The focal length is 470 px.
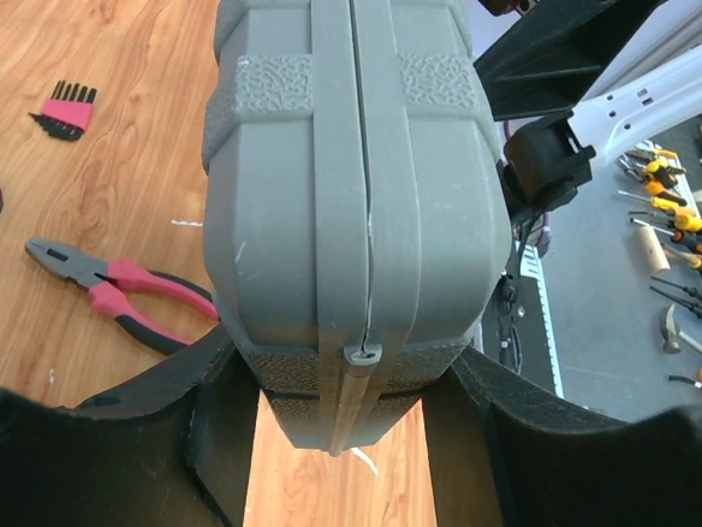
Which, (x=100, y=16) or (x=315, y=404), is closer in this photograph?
(x=315, y=404)

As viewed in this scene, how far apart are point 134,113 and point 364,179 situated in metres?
0.43

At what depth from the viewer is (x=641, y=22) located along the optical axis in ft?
0.55

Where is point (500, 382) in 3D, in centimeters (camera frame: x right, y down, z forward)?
(2.8, 2.3, 9.0)

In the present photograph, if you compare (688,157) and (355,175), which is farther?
(688,157)

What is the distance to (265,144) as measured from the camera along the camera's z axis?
0.214 feet

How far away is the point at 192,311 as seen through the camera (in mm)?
375

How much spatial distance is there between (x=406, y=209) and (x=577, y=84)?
0.18 meters

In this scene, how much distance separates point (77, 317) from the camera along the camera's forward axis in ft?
1.10

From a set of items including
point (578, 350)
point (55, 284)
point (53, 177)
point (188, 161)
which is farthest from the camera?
point (578, 350)

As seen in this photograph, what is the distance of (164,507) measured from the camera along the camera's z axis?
0.212 feet

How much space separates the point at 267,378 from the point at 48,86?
0.43 meters

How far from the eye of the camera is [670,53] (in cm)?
70.9

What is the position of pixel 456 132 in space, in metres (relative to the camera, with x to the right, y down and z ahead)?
(0.016, -0.019, 0.070)

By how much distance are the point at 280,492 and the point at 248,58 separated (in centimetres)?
34.6

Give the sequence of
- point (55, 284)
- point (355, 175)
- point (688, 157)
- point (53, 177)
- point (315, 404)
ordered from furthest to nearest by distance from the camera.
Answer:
point (688, 157) → point (53, 177) → point (55, 284) → point (315, 404) → point (355, 175)

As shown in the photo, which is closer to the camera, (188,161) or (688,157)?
(188,161)

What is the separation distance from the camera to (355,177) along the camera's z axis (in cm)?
6.4

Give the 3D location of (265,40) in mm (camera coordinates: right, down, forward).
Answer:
(-14, -35, 73)

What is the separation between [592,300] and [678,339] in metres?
0.16

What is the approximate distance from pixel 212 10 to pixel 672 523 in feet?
2.00

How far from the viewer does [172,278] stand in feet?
1.19

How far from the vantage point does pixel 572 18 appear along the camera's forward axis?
0.16 meters
